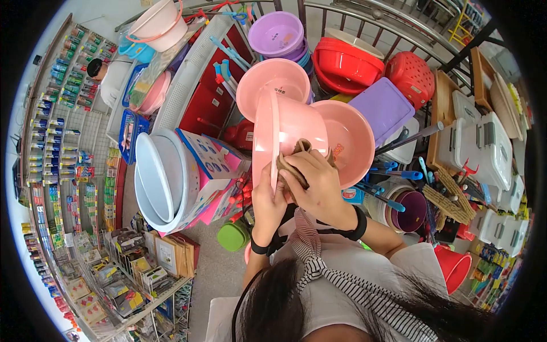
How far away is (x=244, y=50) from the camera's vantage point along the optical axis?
1190 mm

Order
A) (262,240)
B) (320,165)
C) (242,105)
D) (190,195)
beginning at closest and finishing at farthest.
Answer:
1. (320,165)
2. (262,240)
3. (190,195)
4. (242,105)

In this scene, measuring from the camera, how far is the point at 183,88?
0.825m

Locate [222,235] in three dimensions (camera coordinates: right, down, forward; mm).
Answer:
(-383, 512, 1243)

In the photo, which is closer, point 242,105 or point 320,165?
point 320,165

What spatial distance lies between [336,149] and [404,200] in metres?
0.428

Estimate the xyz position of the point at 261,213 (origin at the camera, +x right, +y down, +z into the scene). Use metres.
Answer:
(-0.018, 0.080, 0.305)

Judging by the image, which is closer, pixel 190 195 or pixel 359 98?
pixel 190 195

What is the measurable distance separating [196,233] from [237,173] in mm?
1029

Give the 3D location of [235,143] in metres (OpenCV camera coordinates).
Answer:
(-0.303, -0.207, 1.427)

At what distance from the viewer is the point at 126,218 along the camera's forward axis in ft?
6.163

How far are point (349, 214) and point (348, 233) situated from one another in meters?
0.037

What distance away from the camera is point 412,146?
826 millimetres

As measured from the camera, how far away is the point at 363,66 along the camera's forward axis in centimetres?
65.5

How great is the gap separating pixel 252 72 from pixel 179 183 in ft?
1.892

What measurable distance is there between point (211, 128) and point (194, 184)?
0.694 m

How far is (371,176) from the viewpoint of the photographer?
3.903 ft

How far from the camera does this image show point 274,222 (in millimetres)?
308

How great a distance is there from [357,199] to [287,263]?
1.202m

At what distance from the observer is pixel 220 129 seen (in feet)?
4.435

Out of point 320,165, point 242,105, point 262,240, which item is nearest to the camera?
point 320,165

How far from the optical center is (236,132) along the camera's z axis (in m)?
1.416
